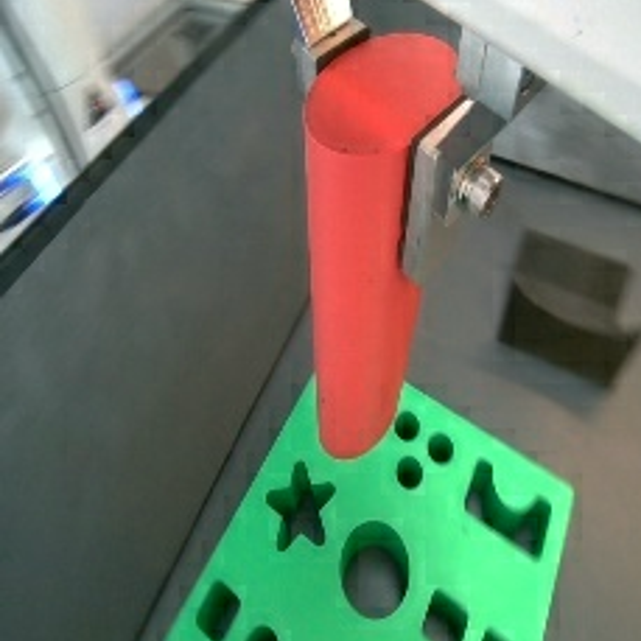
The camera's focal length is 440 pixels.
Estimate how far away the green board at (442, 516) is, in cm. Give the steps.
Physical span ≈ 26.3 cm
Edges: (236, 516), (569, 516)
Span in the image = 569 − 236 = 333 px
Depth = focal length × physical span ÷ span in the image = 440 × 26.3 ÷ 333 = 34.8 cm
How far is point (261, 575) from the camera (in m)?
0.329
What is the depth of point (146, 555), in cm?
36.6
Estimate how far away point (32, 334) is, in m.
0.332
